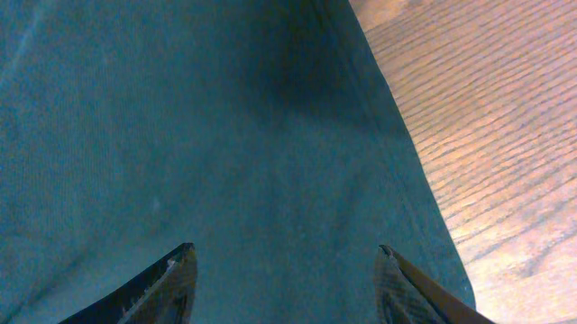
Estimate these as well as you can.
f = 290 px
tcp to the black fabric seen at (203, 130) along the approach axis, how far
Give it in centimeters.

About 10.8 cm.

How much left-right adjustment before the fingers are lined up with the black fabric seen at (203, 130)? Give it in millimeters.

It comes to 54 mm left.

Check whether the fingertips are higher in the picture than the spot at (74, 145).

No.

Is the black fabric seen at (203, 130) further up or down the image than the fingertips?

The black fabric seen at (203, 130) is further up in the image.

